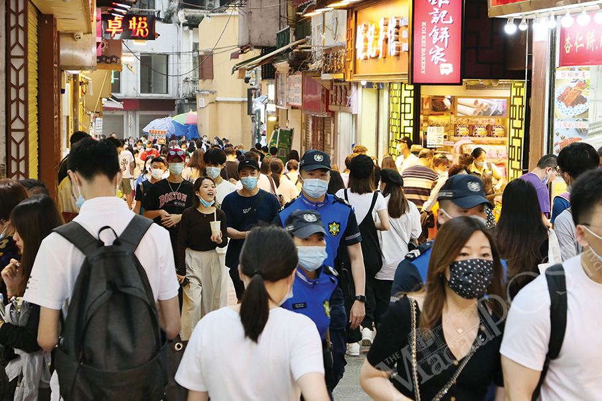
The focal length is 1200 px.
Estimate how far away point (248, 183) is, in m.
9.562
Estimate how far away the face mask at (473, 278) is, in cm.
345.0
